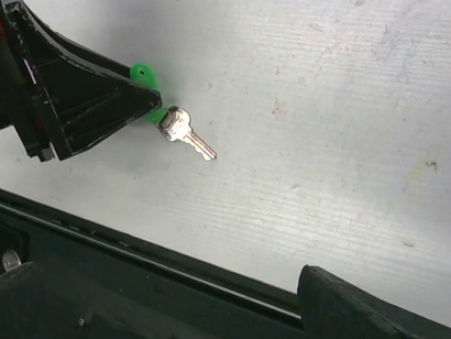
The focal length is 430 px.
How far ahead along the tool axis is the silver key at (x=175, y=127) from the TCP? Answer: around 19.0 cm
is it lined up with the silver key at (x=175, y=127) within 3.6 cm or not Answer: no
